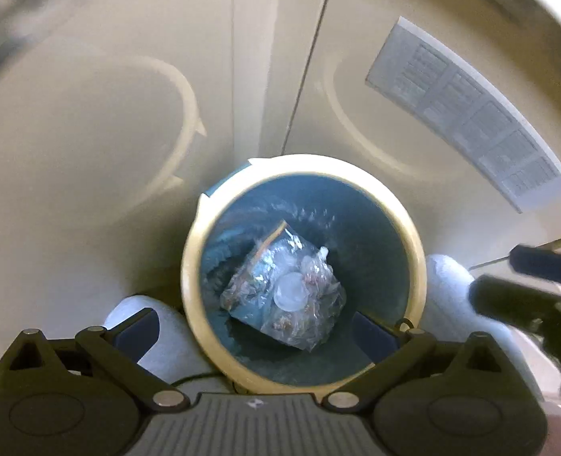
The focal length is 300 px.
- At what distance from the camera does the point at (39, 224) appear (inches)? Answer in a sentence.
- The camera is separated from the point at (39, 224) by 5.7 inches.
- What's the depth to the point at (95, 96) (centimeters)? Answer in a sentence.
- Measured from the camera, the point at (95, 96) is 13.5 centimeters away.
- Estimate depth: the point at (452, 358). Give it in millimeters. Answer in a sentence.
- The range from the camera to the point at (452, 358) is 78 millimeters.
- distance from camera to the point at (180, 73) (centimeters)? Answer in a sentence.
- The point at (180, 73) lies at roughly 19.6 centimeters from the camera.
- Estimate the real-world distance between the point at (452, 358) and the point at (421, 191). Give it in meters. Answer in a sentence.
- The real-world distance between the point at (452, 358) and the point at (421, 191) is approximately 0.326 meters.
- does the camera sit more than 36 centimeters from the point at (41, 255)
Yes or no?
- no
